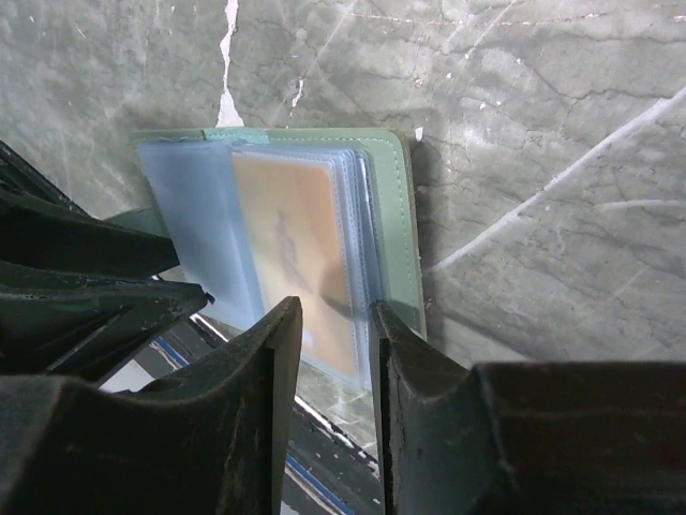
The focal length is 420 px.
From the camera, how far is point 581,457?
1.17 inches

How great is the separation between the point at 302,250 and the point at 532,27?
10.1cm

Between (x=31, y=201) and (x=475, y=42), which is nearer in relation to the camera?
(x=475, y=42)

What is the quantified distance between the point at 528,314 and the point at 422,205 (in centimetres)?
4.9

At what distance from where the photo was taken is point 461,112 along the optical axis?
119mm

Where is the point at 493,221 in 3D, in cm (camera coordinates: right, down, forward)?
(4.3, -1.0, 12.8)

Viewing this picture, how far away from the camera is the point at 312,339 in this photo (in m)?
0.179

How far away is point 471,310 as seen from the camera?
146mm

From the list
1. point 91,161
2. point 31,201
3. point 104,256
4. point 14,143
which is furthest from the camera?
point 14,143

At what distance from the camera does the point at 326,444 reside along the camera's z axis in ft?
0.781

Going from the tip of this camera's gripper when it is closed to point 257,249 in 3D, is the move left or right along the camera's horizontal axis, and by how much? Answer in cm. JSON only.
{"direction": "left", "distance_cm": 3.7}

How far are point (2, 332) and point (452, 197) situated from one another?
6.77 inches

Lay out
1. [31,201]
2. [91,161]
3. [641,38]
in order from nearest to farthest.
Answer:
1. [641,38]
2. [31,201]
3. [91,161]

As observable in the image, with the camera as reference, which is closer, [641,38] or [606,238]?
[641,38]

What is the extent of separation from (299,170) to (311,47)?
0.040 meters

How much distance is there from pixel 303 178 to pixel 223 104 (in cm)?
5.8

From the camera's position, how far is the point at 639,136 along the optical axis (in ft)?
0.323

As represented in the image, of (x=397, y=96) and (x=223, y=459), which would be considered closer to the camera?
(x=223, y=459)

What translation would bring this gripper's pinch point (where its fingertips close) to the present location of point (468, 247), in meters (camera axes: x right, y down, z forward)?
(0.041, -0.019, -0.014)

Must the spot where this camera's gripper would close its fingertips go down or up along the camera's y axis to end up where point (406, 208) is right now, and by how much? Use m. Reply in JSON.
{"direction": "up", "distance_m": 0.031}

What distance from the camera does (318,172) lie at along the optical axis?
13.9cm

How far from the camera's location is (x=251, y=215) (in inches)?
6.82

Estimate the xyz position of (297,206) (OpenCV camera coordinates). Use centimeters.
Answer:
(-1.9, -1.7, 15.2)

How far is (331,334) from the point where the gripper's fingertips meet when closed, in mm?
25

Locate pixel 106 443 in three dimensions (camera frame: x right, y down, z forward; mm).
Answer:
(-21, 16, 36)

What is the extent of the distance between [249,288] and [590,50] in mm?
157

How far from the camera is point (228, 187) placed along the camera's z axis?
0.176 meters
